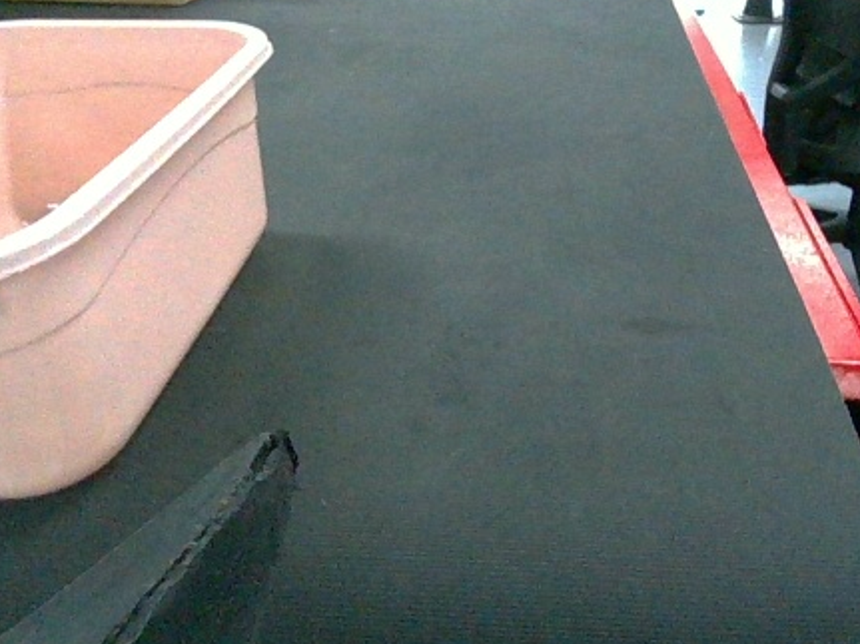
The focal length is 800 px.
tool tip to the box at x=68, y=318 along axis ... 197 millimetres
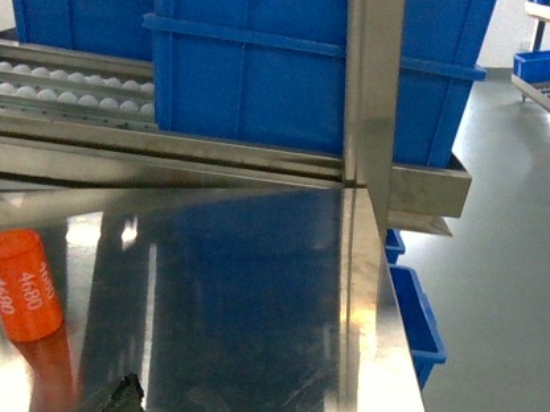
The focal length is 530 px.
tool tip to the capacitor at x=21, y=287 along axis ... 274 millimetres
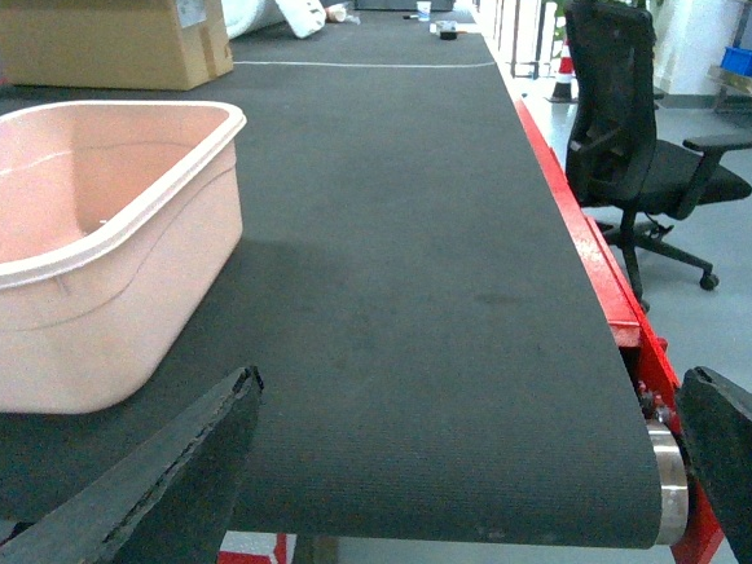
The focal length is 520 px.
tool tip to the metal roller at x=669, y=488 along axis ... 154 millimetres
